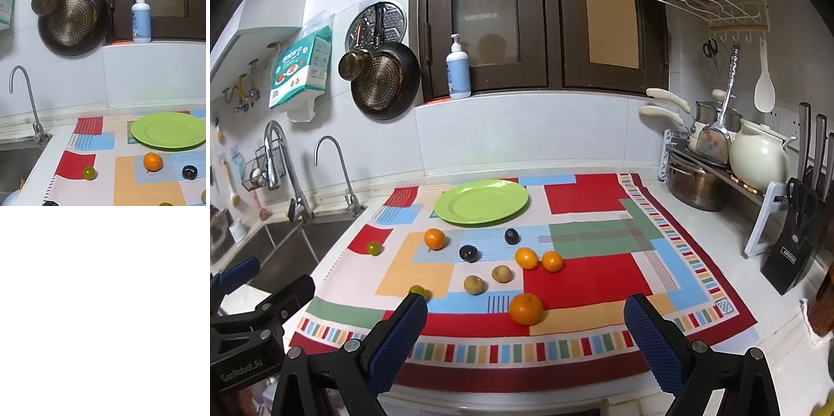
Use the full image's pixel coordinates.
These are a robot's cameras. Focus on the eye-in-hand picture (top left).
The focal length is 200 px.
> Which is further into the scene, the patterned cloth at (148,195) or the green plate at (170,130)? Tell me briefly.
Probably the green plate.
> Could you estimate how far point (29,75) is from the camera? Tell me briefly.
Looks like 25.9 in.
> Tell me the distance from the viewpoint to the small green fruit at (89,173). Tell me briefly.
It's about 15.0 in away.
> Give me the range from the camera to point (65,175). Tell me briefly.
Point (65,175) sits about 15.8 in away.
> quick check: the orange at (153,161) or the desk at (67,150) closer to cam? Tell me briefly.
the orange
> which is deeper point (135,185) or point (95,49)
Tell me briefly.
My answer is point (95,49).
